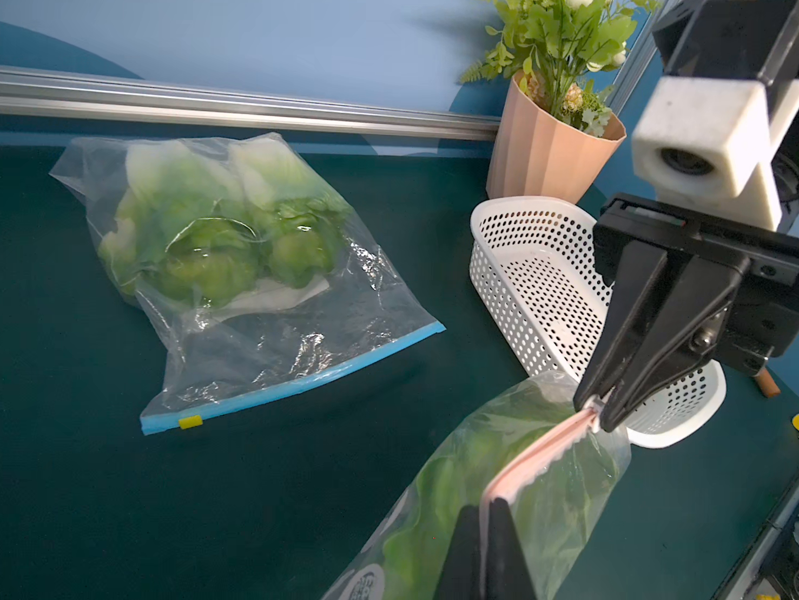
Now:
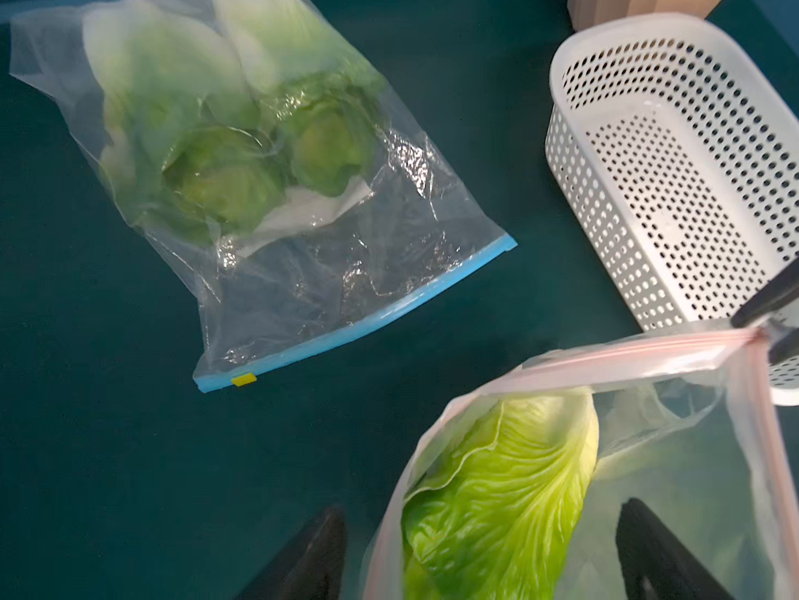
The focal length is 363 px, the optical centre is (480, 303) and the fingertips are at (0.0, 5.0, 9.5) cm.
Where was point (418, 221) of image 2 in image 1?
[366, 307]
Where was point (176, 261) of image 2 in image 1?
[156, 317]
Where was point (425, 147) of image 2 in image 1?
[378, 255]
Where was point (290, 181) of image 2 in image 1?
[264, 271]
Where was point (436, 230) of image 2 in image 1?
[381, 314]
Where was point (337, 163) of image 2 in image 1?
[304, 264]
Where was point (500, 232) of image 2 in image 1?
[432, 319]
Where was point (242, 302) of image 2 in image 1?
[205, 356]
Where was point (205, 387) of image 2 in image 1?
[148, 429]
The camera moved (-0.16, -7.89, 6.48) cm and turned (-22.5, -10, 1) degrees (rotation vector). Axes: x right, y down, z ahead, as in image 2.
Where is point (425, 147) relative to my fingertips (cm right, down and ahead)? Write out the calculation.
Match in image 1: (378, 255)
Lens distortion: small, but non-square pixels can throw off triangulation
Depth by eye ≈ 29.0 cm
Right of the camera ≈ -4.4 cm
Down from the camera ≈ -11.7 cm
Offset = (right, down, depth) - fingertips = (-4.4, -11.7, 29.0) - (0.0, 5.0, 9.5) = (-4.4, -16.7, 19.5) cm
Between the fingers? no
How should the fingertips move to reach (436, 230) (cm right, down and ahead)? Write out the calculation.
Match in image 1: (381, 314)
Lens distortion: small, but non-square pixels can throw off triangulation
Depth by eye ≈ 29.4 cm
Right of the camera ≈ -3.5 cm
Down from the camera ≈ -5.5 cm
Offset = (right, down, depth) - fingertips = (-3.5, -5.5, 29.4) - (0.0, 5.0, 9.5) = (-3.5, -10.5, 19.9) cm
Between the fingers? no
